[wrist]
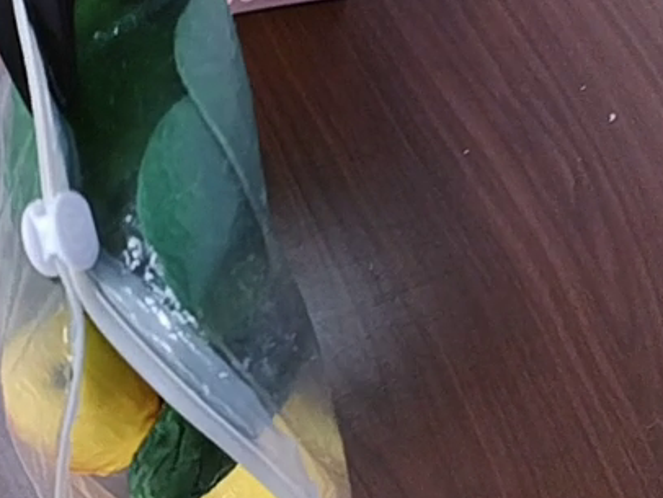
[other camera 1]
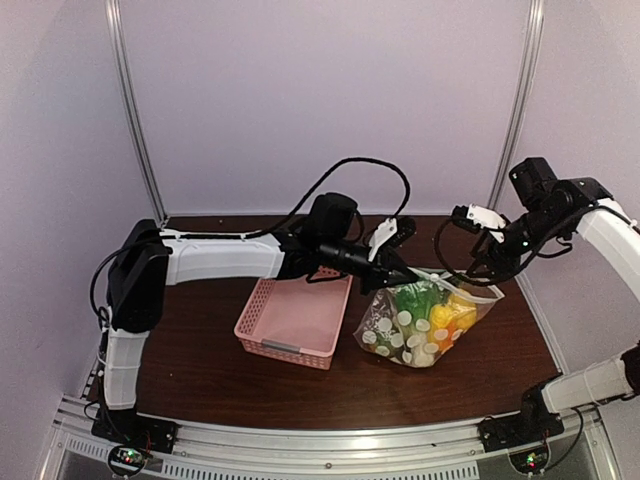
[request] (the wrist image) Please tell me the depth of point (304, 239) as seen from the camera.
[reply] 32.8cm
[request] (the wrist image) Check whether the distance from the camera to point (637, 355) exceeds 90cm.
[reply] no
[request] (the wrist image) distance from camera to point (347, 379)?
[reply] 31.8cm
